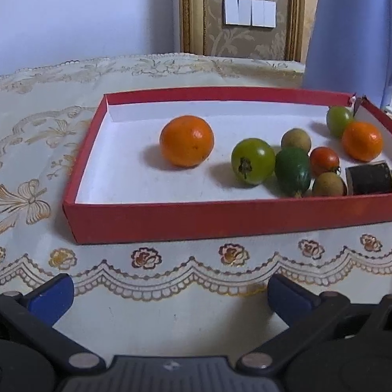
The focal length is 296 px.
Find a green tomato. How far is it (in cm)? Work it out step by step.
Position in the image: (253, 160)
Edges: (251, 185), (254, 137)
Span in the image = sqrt((254 - 251)^2 + (185 - 137)^2) = 48 px
True span: about 3.5 cm
Depth = focal length * true span / span in the image = 296 * 3.5 / 48 = 21.6 cm
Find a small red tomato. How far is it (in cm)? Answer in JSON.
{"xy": [325, 160], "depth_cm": 21.6}
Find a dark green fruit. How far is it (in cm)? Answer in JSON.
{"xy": [292, 171], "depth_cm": 20.2}
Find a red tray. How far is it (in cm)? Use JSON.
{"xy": [258, 223], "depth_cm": 17.2}
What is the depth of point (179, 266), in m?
0.168
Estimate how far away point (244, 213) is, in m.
0.164
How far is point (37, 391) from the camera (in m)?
0.047
